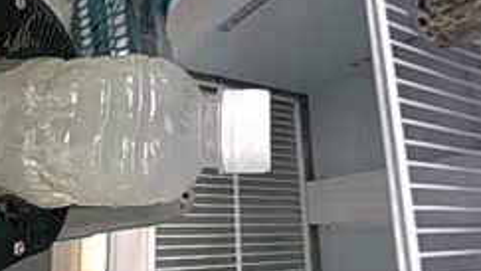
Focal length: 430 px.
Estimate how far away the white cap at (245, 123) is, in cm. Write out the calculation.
Physical size ≈ 3.0 cm
Edge pixels: (245, 90), (245, 173)
Size in pixels = 173 - 90 = 83 px
Depth = focal length * physical size / size in pixels = 430 * 3.0 / 83 = 15.5 cm
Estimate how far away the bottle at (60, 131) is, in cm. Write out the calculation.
Physical size ≈ 5.1 cm
Edge pixels: (59, 59), (62, 204)
Size in pixels = sqrt((62 - 59)^2 + (204 - 59)^2) = 145 px
Depth = focal length * physical size / size in pixels = 430 * 5.1 / 145 = 15.1 cm
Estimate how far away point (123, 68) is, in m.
0.149
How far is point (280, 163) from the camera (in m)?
0.876
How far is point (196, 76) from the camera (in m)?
0.808
